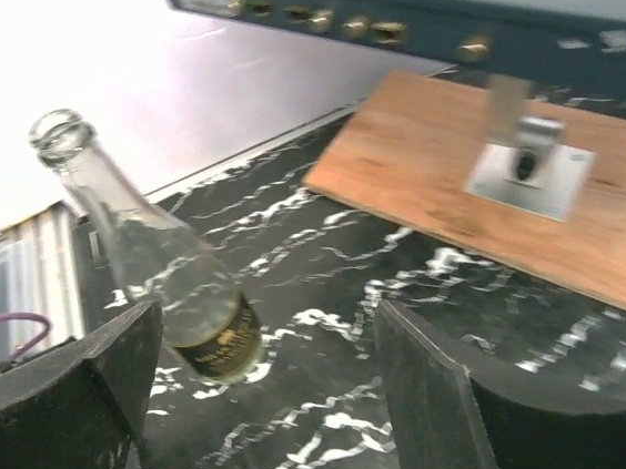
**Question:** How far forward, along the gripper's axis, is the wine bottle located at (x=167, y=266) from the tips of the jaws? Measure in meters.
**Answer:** 0.127 meters.

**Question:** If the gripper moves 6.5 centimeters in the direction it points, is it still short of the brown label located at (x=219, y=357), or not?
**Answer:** Yes.

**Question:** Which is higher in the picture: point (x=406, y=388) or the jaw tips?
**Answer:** The jaw tips.

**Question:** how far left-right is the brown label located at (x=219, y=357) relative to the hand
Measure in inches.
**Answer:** 1.7 inches to the left.

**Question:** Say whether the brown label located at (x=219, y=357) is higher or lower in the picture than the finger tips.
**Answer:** Lower.

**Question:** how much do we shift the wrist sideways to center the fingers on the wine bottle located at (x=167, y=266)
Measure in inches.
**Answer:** 2.8 inches to the left.

